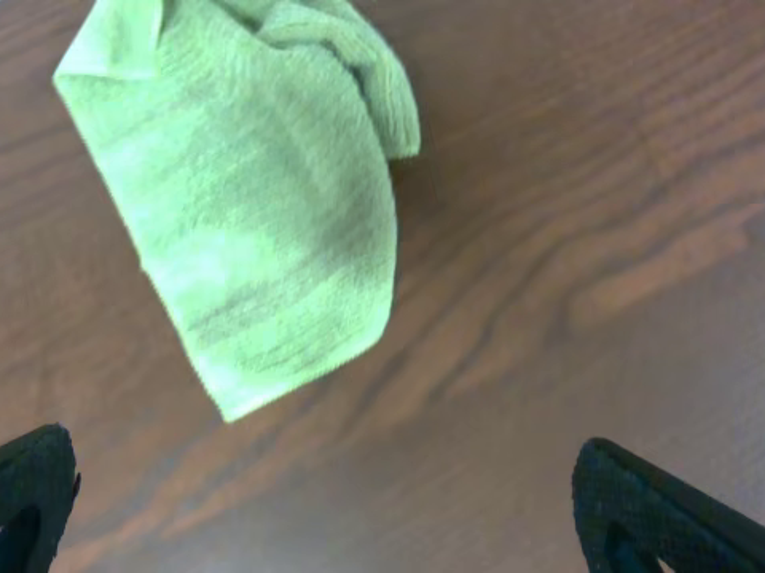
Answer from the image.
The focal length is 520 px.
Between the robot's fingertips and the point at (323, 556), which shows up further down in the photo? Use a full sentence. In the photo, the point at (323, 556) appears further down.
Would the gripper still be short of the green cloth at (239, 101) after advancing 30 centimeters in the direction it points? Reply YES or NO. NO
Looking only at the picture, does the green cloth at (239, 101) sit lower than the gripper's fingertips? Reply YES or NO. NO.
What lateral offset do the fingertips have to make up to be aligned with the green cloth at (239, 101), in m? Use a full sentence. To be in line with the green cloth at (239, 101), the fingertips should slide 0.047 meters left.
